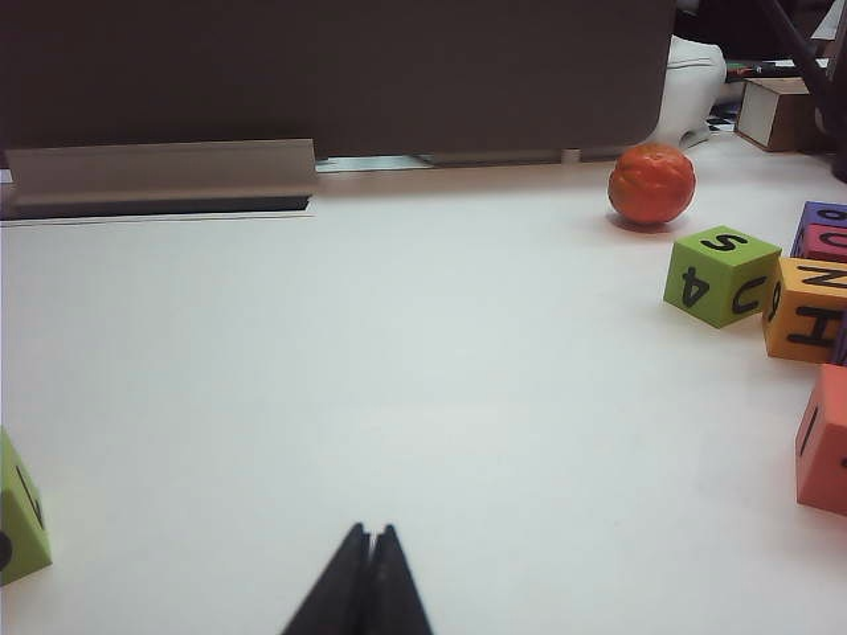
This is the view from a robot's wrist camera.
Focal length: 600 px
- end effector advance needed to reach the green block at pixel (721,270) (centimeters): 31.1
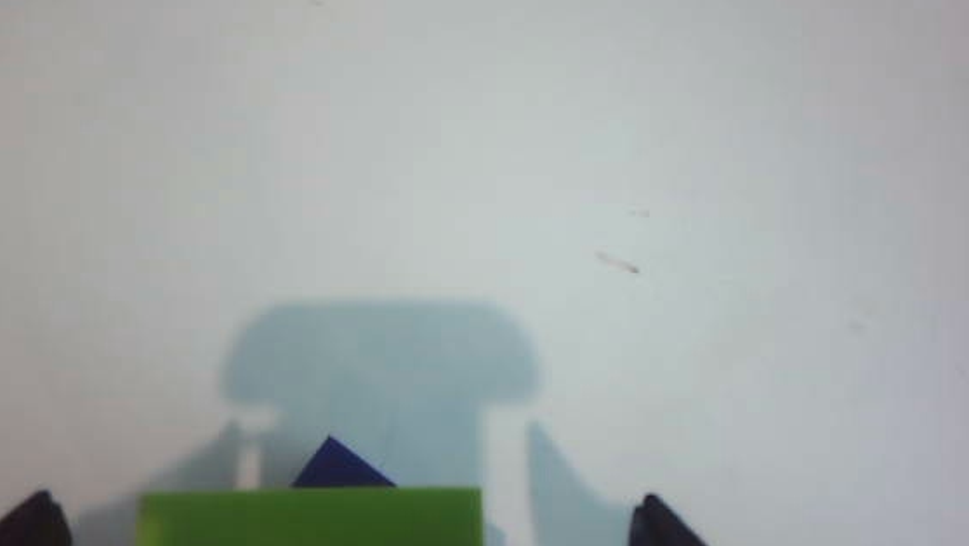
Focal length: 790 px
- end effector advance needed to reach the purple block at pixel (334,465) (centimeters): 5.2
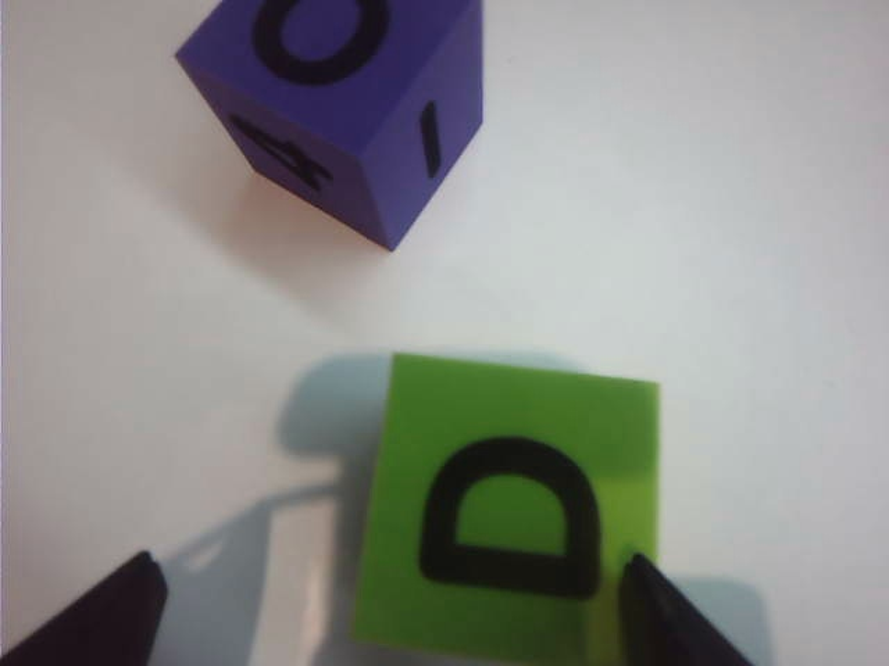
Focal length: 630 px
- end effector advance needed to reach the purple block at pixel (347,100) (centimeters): 8.0
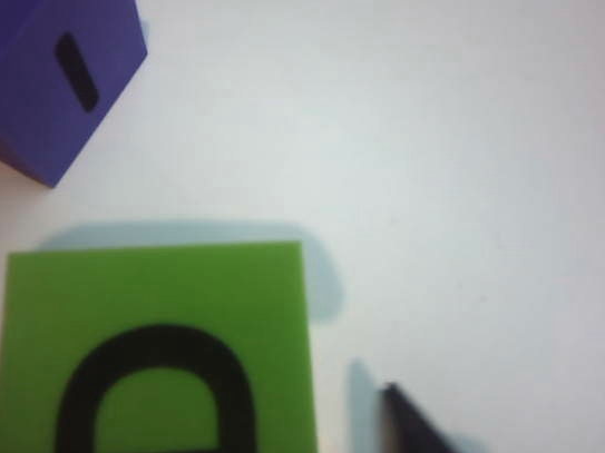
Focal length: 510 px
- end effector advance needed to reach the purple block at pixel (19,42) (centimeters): 3.8
